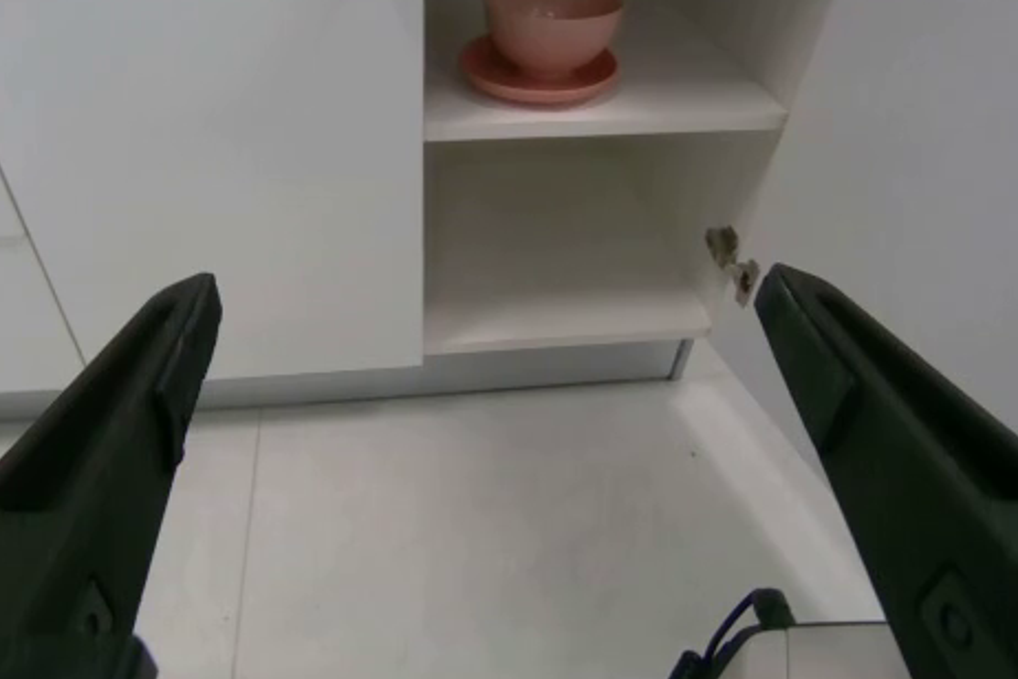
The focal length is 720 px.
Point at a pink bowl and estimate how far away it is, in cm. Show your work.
Pixel: (574, 31)
Edge pixels: (490, 29), (615, 29)
Size in pixels = 615 - 490 = 125 px
Physical size ~ 12.7 cm
Distance from the camera = focal length * physical size / size in pixels = 720 * 12.7 / 125 = 73.2 cm
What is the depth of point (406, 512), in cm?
85.1
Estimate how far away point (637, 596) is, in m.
0.782
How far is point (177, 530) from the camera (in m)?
0.823
